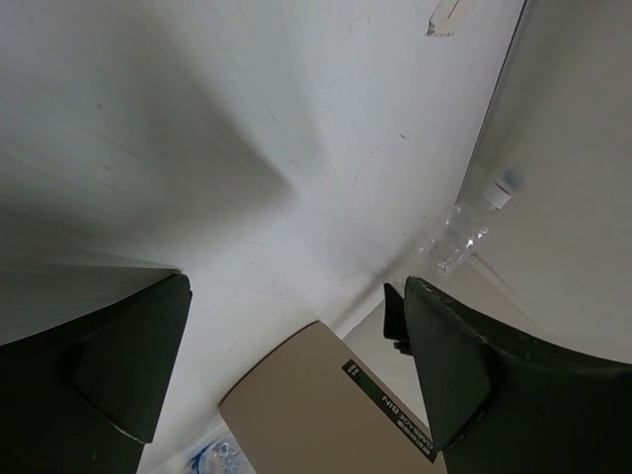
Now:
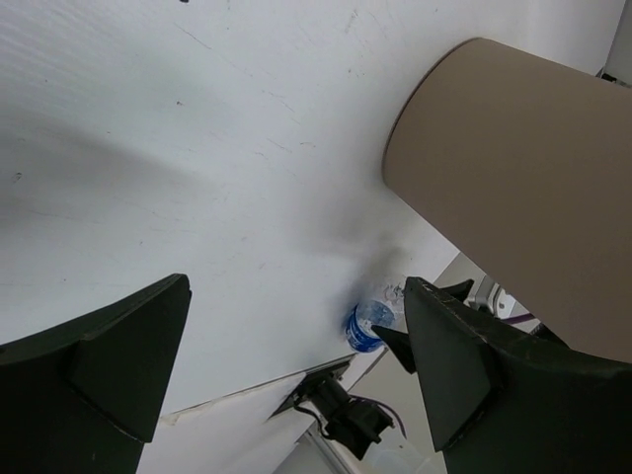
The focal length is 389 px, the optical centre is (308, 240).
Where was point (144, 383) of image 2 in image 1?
on the gripper
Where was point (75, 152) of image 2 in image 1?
out of view
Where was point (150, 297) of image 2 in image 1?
on the gripper
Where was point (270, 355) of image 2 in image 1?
out of view
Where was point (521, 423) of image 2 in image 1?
on the gripper
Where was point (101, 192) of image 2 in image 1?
out of view
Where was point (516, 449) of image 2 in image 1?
on the gripper
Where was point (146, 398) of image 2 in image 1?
on the gripper
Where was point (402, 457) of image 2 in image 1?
out of view
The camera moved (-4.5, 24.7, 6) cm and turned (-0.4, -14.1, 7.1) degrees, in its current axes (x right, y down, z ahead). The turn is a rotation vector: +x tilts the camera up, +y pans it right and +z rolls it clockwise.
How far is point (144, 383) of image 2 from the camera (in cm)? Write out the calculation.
In image 1: it moves with the camera, so can't triangulate
Estimated depth: about 11.2 cm
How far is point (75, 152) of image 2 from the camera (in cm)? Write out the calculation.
In image 1: out of view, so can't triangulate
Estimated depth: about 16.6 cm
